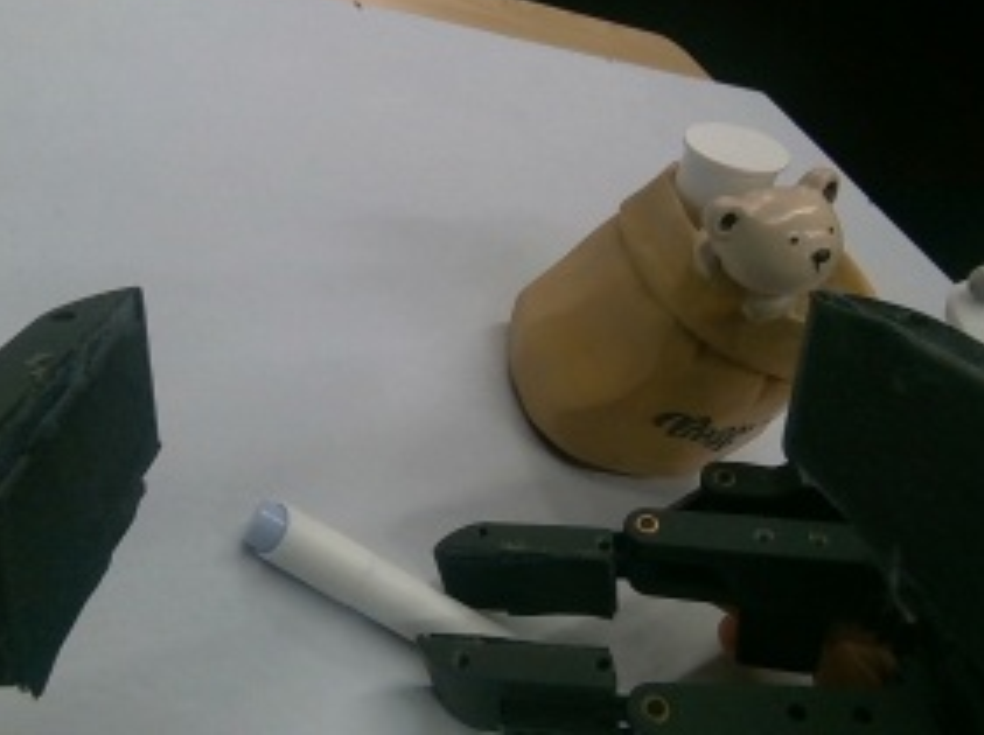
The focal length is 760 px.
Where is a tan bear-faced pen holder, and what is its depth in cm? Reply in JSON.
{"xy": [653, 365], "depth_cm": 20.3}
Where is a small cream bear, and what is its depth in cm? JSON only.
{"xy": [772, 225], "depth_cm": 17.0}
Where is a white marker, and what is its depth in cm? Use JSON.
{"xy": [292, 537], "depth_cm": 16.3}
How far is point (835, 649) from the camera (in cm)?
15.5
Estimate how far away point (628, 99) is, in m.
0.464
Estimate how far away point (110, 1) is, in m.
0.285
